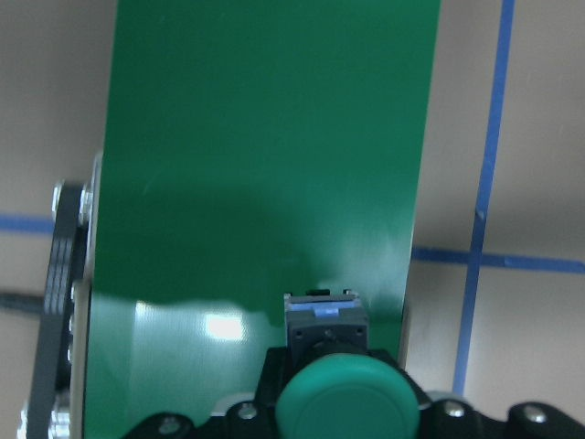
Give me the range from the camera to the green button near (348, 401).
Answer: approx. 0.110m
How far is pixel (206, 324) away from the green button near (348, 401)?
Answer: approx. 0.105m
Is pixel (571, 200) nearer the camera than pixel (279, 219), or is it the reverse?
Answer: pixel (279, 219)
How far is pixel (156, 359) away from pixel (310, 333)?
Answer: approx. 0.090m
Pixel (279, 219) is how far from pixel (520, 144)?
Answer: approx. 0.210m
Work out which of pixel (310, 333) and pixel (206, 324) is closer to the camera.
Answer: pixel (310, 333)
